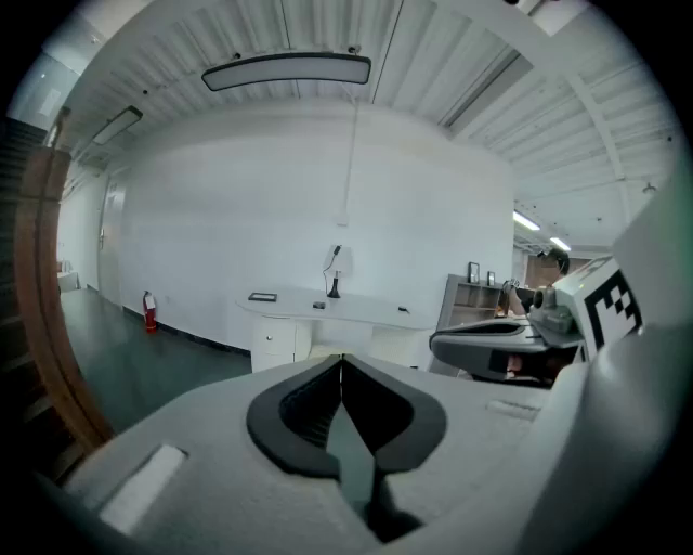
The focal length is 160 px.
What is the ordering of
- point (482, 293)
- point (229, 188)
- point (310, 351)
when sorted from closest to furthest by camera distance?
point (310, 351) < point (229, 188) < point (482, 293)

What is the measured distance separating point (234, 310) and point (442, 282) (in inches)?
75.25

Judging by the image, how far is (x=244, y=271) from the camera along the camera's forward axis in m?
1.267

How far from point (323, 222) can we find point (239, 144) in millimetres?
1165

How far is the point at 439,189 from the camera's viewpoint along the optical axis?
1303 millimetres

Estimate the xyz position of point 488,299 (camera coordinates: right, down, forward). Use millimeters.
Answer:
(1473, 249, 1356)

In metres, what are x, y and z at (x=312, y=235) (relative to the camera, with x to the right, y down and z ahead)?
(-0.268, -0.321, 1.281)

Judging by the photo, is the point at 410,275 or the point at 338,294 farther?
the point at 410,275

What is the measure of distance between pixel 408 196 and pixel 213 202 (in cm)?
175.9

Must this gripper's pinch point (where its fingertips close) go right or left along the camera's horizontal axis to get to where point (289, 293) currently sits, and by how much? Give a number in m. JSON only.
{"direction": "left", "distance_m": 0.403}

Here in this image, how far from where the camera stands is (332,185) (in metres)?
1.251

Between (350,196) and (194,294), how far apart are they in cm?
171.5

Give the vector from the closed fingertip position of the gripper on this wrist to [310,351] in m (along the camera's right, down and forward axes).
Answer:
(-0.247, 0.461, 0.919)

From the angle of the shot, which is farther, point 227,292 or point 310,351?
point 227,292

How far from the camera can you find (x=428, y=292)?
1380 millimetres

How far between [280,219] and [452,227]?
5.014 feet

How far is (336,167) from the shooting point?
1.235 meters

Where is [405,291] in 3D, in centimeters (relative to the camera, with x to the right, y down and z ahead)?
(52.0, 13.5, 136.8)

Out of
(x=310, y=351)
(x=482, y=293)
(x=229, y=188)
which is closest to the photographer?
(x=310, y=351)

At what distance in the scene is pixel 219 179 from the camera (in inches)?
45.68

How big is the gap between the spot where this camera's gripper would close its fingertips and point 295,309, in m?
0.770

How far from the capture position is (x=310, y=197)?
1248mm

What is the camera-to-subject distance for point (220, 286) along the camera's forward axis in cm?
125.9

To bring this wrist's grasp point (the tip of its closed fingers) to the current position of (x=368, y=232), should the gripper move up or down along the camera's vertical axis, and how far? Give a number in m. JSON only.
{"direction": "up", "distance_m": 0.407}

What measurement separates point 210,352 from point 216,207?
4.537 ft

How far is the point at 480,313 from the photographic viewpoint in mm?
1360
